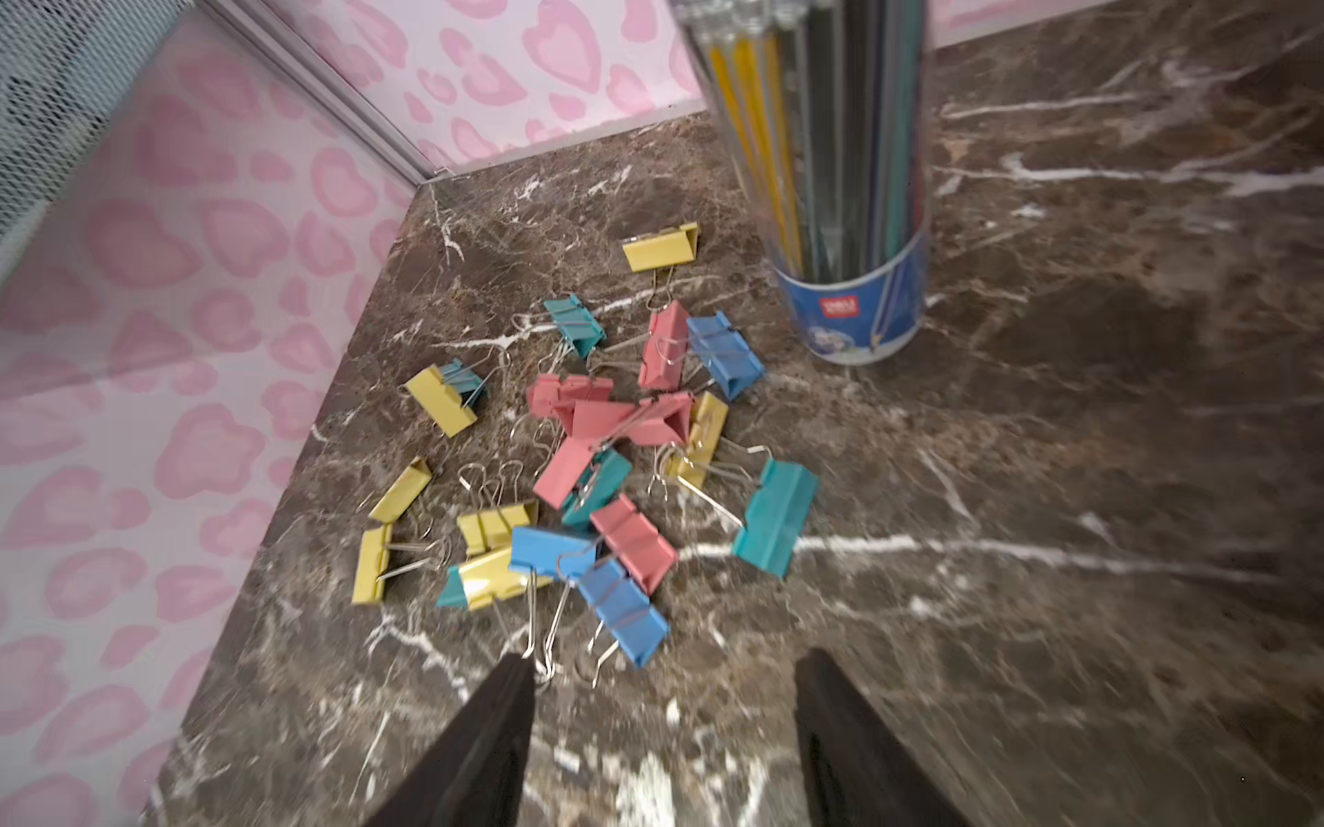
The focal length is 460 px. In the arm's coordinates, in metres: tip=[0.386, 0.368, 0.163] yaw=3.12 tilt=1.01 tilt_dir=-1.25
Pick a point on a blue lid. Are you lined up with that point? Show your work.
Blue lid: at (858, 315)
Spot straight below the gripper: (811, 671)
Offset right in the image: about 0.050 m
Offset up in the image: about 0.133 m
Image right, in the arm's axes = (cos(yaw), sin(yaw)) = (cos(3.12), sin(3.12)) = (-1.000, 0.022)
Image up, in the arm's axes = (-sin(yaw), cos(yaw)) = (-0.022, -1.000)
Move = offset right * image right + offset up * image up = 0.050 * (-1.000, 0.022) + 0.133 * (-0.022, -1.000) = (-0.053, -0.132) m
Target = tip + move = (0.386, 0.368) + (-0.053, -0.132) = (0.333, 0.236) m
Distance to move = sqrt((-0.053)^2 + (-0.132)^2) = 0.142 m
Lined up (within 0.02 m)? 0.142 >= 0.02, so no
